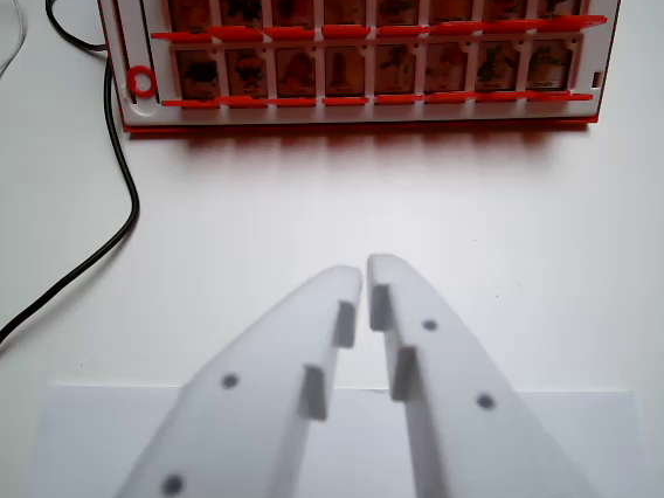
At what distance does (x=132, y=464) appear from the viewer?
7.77 inches

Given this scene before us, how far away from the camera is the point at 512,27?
0.233 meters

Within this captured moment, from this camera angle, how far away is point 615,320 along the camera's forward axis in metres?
0.221

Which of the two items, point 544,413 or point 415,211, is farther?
point 415,211

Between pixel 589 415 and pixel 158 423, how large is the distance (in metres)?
0.211

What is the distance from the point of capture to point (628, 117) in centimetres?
27.0

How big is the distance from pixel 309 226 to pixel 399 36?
5.01 inches

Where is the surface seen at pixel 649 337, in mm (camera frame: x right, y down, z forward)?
(165, 46, 218)

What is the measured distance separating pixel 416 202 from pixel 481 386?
19.4 centimetres

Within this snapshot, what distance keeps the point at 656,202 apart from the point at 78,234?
1.152 feet

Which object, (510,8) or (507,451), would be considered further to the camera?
(510,8)

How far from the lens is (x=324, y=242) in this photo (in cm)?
24.2

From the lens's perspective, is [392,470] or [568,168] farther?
[568,168]

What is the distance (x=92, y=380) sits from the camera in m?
0.214

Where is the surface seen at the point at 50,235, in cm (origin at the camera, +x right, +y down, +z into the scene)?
(-17.3, -0.8, 24.7)

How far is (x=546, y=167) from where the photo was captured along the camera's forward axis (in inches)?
10.13

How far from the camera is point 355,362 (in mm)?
215

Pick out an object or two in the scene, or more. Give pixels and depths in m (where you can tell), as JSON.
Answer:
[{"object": "white table", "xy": [506, 216], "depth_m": 0.245}, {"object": "black cable", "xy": [129, 182]}, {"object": "white cable", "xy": [22, 26]}]
